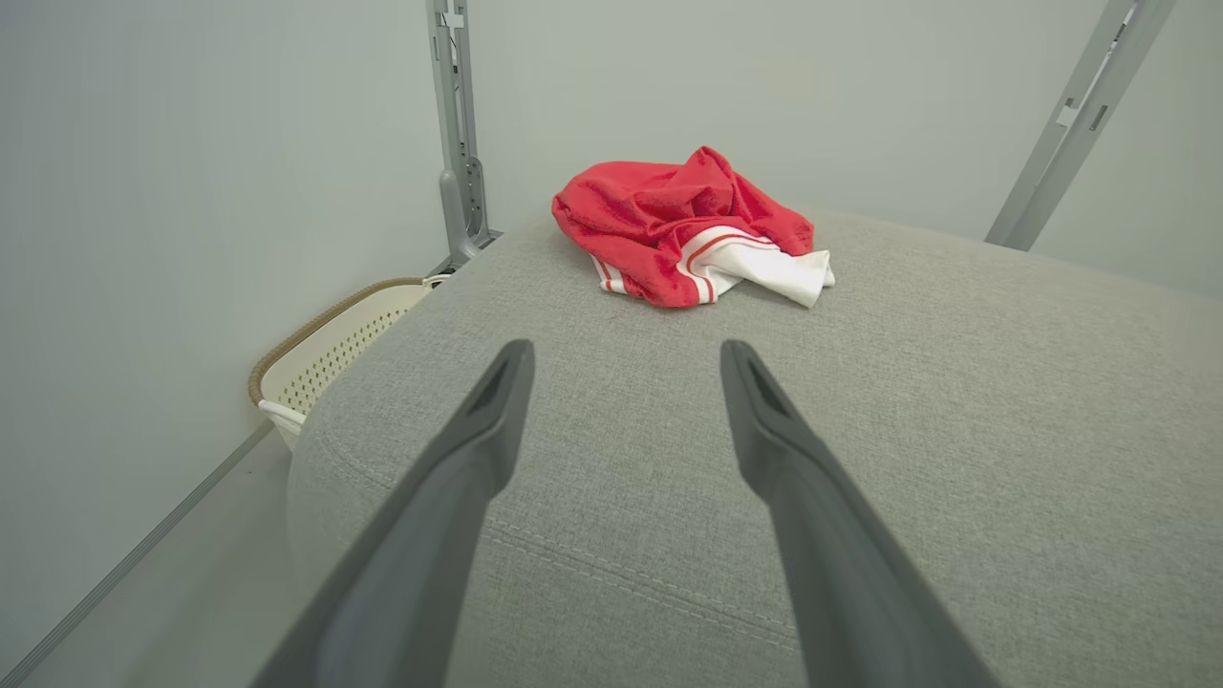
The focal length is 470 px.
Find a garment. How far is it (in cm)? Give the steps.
Pixel: (681, 230)
Endpoints: (560, 227), (813, 227)
Size in pixels = 813 - 560 = 253 px
Physical size: about 20.6 cm
Distance = focal length * physical size / size in pixels = 470 * 20.6 / 253 = 38.3 cm
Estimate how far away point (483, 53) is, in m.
0.86
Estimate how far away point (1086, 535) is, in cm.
21.5
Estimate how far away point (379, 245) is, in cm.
71.8
